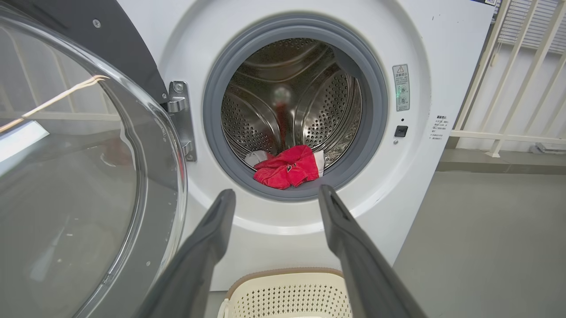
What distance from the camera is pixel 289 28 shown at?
32.4cm

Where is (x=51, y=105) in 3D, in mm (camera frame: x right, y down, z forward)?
(-182, -38, 161)

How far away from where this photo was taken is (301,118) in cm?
75.1

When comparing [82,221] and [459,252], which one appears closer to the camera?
[82,221]

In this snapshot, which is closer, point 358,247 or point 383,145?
point 358,247

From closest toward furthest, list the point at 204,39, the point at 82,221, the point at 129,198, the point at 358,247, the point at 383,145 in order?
the point at 358,247 < the point at 82,221 < the point at 129,198 < the point at 204,39 < the point at 383,145

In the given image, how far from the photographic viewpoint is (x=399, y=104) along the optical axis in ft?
1.287

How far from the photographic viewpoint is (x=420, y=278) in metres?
0.631

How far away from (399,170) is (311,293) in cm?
34.3

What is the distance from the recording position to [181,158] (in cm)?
22.5

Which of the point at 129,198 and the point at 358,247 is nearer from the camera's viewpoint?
the point at 358,247

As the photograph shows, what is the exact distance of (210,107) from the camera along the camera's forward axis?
36.3 cm

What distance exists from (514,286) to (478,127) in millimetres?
1093

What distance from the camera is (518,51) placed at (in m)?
1.138

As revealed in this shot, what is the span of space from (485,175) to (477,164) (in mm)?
79

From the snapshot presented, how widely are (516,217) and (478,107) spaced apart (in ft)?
2.328

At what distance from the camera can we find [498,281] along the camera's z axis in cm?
62.6

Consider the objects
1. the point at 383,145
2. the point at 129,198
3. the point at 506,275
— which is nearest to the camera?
the point at 129,198

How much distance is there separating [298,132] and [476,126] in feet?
4.368

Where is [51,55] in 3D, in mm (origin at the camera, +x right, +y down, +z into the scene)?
(-177, -75, 154)

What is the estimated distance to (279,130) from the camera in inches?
30.04

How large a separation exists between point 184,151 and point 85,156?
0.566ft

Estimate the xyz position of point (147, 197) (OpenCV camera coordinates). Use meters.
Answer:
(-0.167, 0.055, 0.264)
